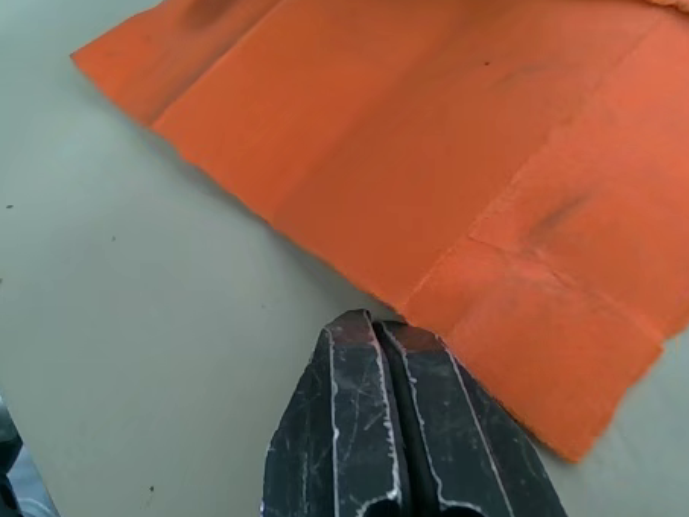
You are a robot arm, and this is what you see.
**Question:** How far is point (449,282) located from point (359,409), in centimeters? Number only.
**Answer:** 3.9

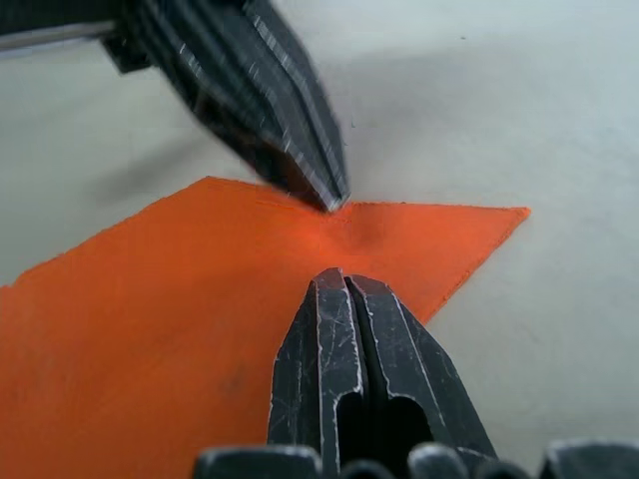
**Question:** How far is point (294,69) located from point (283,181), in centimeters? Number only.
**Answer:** 2.8

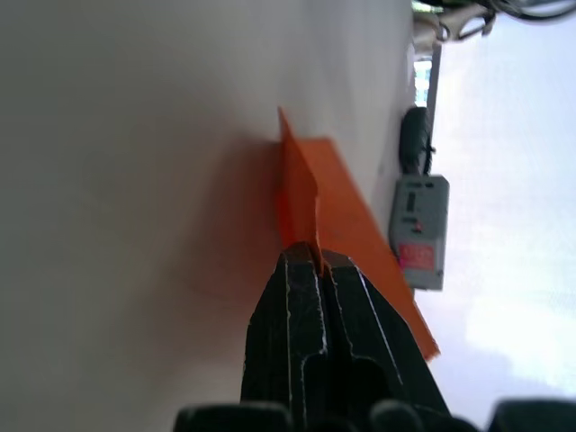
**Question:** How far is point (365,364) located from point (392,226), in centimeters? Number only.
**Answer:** 39.7

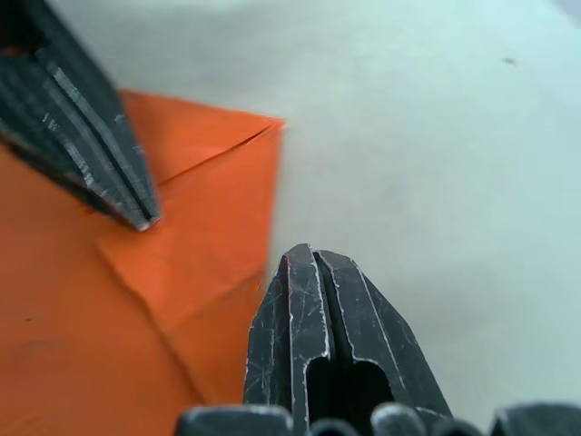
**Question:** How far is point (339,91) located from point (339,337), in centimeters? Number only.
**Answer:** 12.6

